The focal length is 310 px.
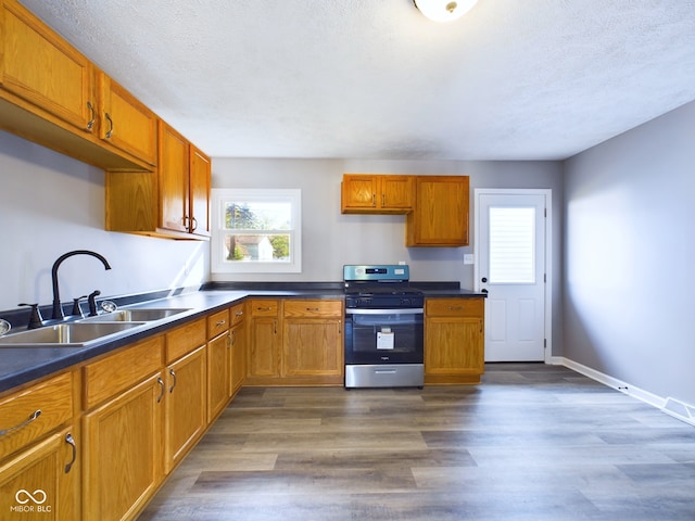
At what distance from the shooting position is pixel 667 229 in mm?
2500

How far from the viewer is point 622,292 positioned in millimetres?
2889

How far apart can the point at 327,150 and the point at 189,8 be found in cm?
195

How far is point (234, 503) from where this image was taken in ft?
5.12

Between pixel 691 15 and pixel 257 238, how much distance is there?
3595 mm

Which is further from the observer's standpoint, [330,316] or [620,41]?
[330,316]

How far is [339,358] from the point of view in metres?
2.97

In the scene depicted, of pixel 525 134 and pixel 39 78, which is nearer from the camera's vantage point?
pixel 39 78

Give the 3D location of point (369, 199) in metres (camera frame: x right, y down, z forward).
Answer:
(0.24, -0.66, 3.31)

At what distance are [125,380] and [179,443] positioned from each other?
691mm

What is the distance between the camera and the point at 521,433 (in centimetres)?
218

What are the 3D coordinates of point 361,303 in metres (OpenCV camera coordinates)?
(0.13, 0.41, 2.95)

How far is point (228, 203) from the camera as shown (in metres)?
3.61

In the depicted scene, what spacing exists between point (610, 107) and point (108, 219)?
384cm

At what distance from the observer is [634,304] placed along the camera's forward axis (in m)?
2.77

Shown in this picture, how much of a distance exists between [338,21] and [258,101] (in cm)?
100

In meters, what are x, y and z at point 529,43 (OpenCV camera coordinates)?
(1.01, -1.20, 1.71)

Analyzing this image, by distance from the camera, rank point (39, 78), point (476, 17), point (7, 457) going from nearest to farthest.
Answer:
point (7, 457) < point (39, 78) < point (476, 17)

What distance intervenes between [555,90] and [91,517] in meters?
3.39

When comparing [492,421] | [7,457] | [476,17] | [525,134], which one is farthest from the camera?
[525,134]

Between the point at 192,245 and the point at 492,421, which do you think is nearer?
the point at 492,421

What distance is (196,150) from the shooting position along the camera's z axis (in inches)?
101

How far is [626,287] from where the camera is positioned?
2.85 meters
